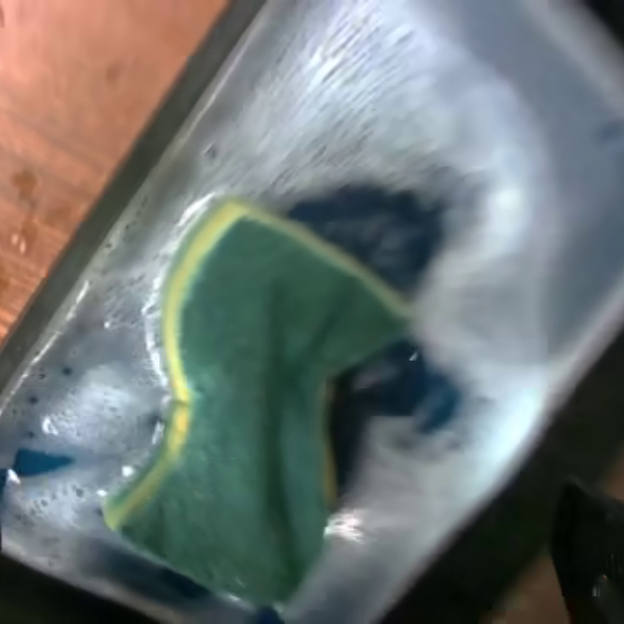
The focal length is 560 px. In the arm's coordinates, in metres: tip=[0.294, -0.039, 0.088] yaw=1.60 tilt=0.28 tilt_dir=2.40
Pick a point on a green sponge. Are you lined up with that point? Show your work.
Green sponge: at (279, 312)
Spot straight below the gripper: (220, 370)
Offset right in the picture: about 0.016 m
Offset up in the picture: about 0.017 m
Picture right, in the arm's axes = (cos(yaw), sin(yaw)) = (cos(1.60), sin(1.60)) = (-0.029, 1.000)
Picture up, in the arm's axes = (-sin(yaw), cos(yaw)) = (-1.000, -0.029)
Move = offset right * picture right + offset up * picture up = 0.016 * (-0.029, 1.000) + 0.017 * (-1.000, -0.029) = (-0.017, 0.016) m
Goal = tip + move = (0.294, -0.039) + (-0.017, 0.016) = (0.277, -0.023) m
Length of the move = sqrt((-0.017)^2 + 0.016^2) = 0.023 m
Lined up (within 0.02 m)? 0.023 >= 0.02, so no
